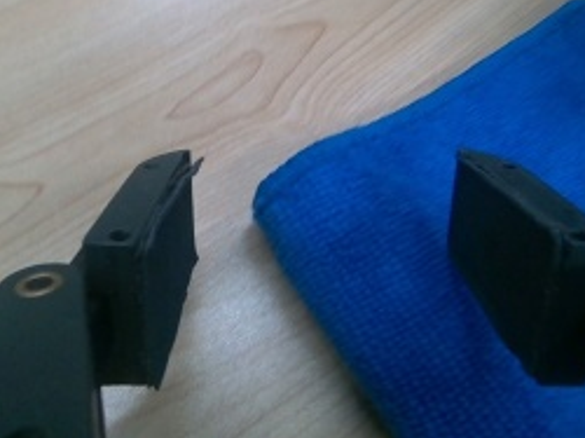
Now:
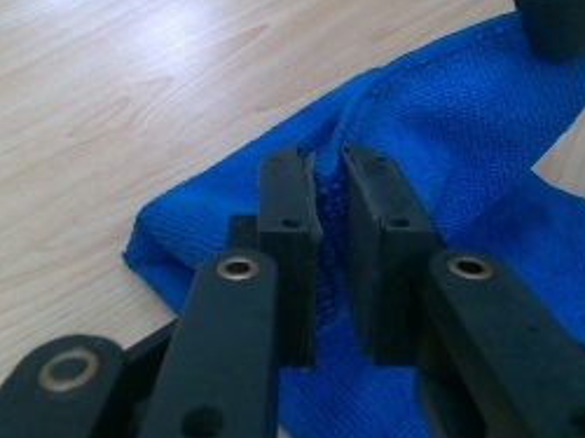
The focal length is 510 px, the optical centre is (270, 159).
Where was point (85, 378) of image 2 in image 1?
on the gripper
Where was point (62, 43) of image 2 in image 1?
out of view
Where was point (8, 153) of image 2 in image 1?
[70, 142]
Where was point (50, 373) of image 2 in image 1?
on the gripper
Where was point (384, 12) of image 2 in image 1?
out of view
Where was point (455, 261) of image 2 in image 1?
on the gripper
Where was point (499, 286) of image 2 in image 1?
on the gripper
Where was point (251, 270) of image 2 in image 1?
on the gripper
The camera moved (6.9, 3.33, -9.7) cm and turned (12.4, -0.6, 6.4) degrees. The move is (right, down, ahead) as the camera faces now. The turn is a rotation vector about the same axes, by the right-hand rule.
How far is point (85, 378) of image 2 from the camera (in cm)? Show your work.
In image 1: it moves with the camera, so can't triangulate
Depth by eye: about 5.5 cm
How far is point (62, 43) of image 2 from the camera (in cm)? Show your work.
In image 1: out of view, so can't triangulate
Depth by eye: about 28.8 cm
